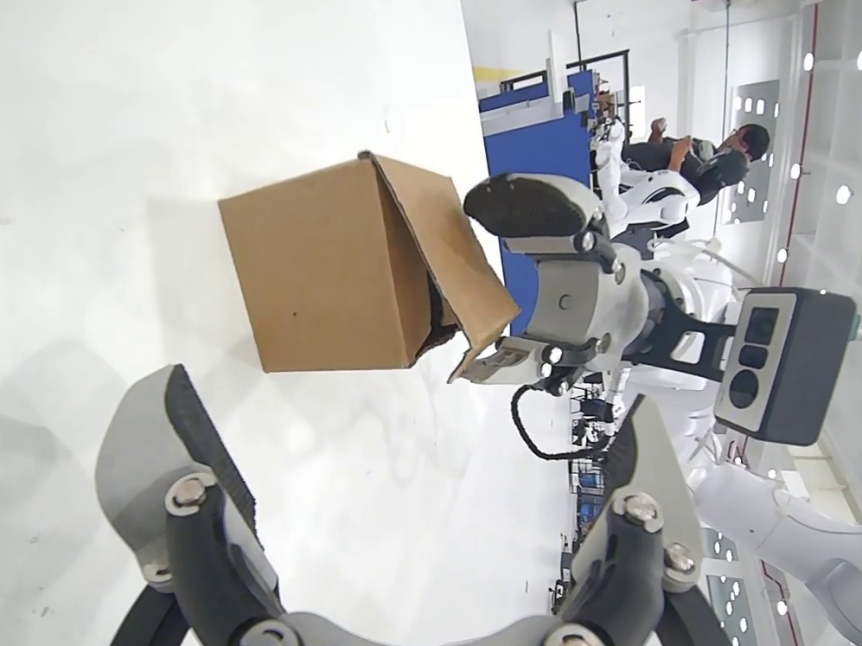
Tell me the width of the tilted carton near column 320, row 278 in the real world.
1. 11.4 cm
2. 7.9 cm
1
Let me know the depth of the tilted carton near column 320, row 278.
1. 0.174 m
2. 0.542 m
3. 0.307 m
1
